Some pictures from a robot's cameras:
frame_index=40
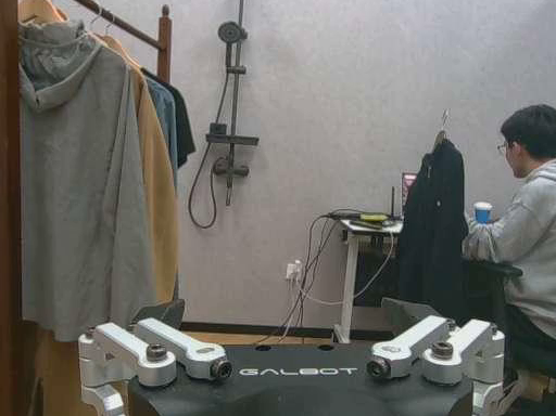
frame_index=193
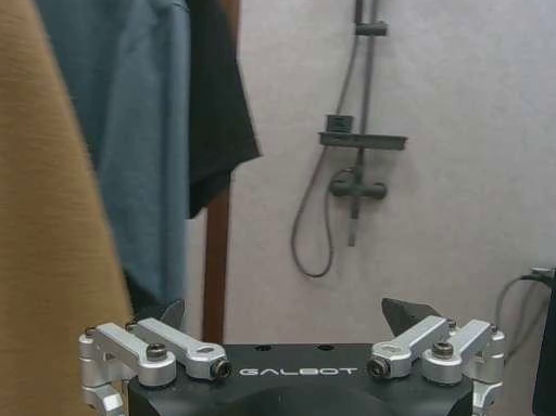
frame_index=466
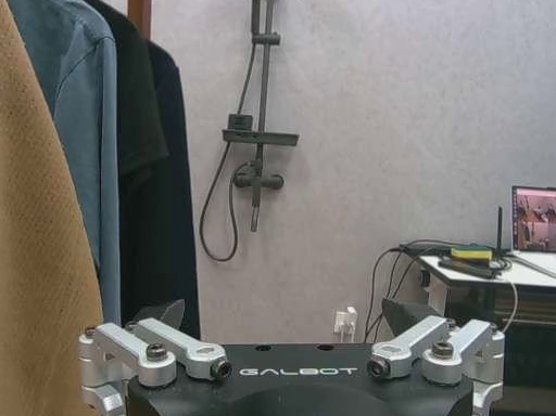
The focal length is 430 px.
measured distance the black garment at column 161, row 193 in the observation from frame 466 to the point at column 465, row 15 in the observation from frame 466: 152cm
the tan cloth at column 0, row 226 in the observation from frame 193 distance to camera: 22cm
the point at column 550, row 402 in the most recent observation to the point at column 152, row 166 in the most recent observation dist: 181cm
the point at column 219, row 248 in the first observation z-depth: 243cm
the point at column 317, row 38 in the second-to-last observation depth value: 151cm
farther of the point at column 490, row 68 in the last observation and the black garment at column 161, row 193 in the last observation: the point at column 490, row 68 in the last observation
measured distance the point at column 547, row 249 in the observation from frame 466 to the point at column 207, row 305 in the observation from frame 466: 128cm
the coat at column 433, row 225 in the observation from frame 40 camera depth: 149cm
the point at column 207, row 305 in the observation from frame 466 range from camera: 176cm
